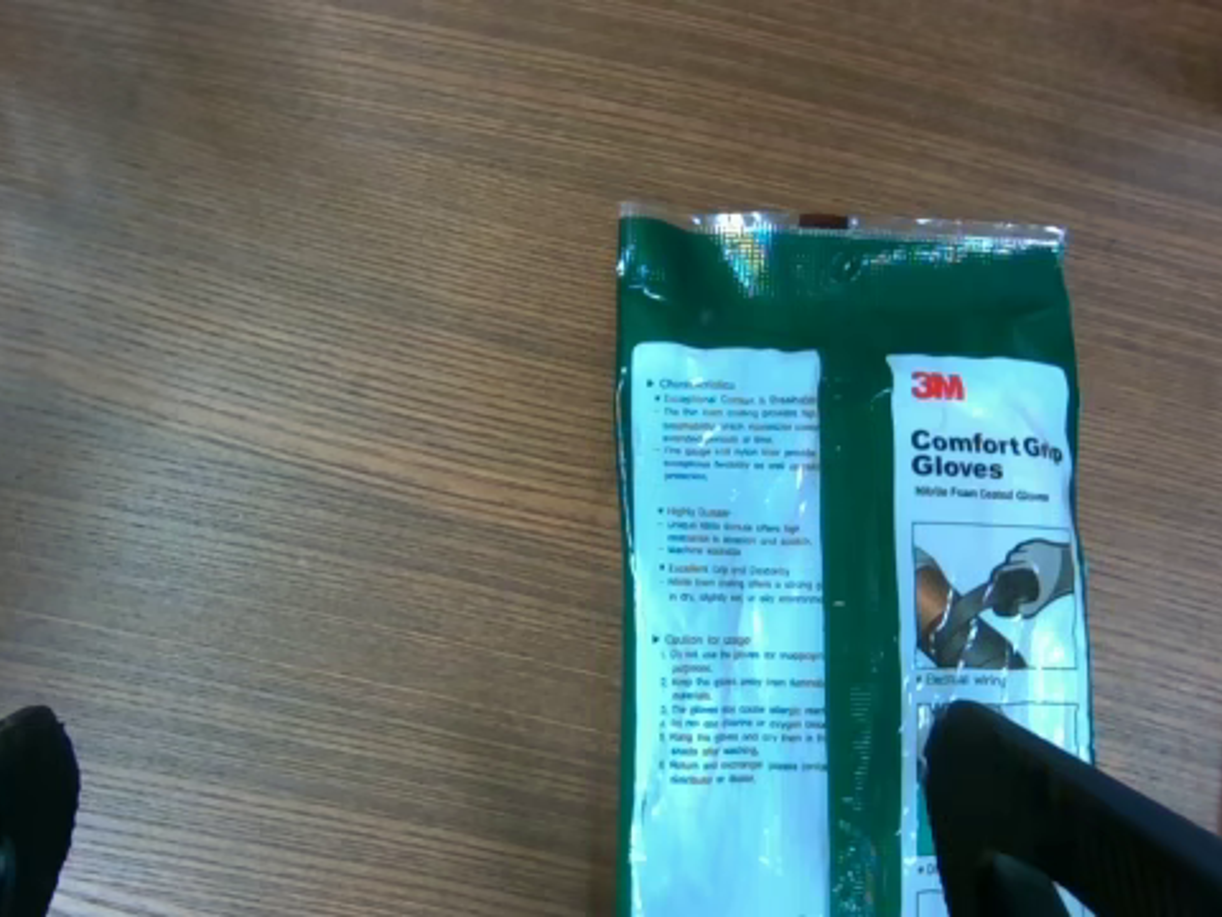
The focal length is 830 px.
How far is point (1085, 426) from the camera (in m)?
0.246
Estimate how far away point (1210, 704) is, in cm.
23.7
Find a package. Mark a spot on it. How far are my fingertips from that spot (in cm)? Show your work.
Where the fingertips would meet: at (499, 753), depth ≈ 9.5 cm
Package: at (846, 347), depth ≈ 23.5 cm
Forward = object depth - fingertip depth = 23.5 - 9.5 = 14.0 cm
Right of the fingertips ≈ 9.7 cm
Down from the fingertips ≈ -6.6 cm
Total distance = √(forward² + right² + down²) = √(14.0² + 9.7² + (-6.6)²) = 18.3 cm
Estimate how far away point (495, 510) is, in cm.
23.4
